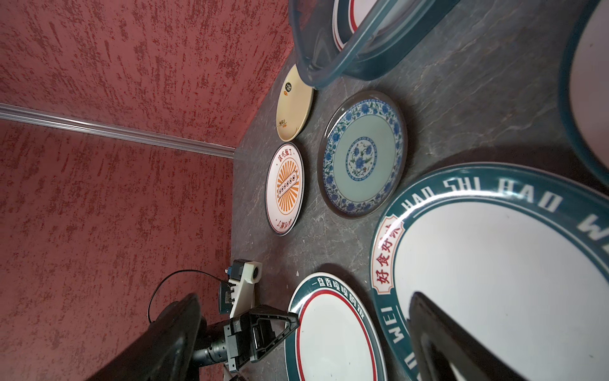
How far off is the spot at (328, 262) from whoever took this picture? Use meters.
From where the picture was taken, the spot at (328, 262) is about 0.322m away.
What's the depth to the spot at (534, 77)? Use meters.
The scene depth at the spot at (534, 77) is 0.149m.
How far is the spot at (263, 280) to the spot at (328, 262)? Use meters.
In the real scene, the spot at (263, 280) and the spot at (328, 262) are separated by 0.266m, point to point.
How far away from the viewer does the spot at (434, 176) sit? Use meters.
From where the picture was taken, the spot at (434, 176) is about 0.183m away.
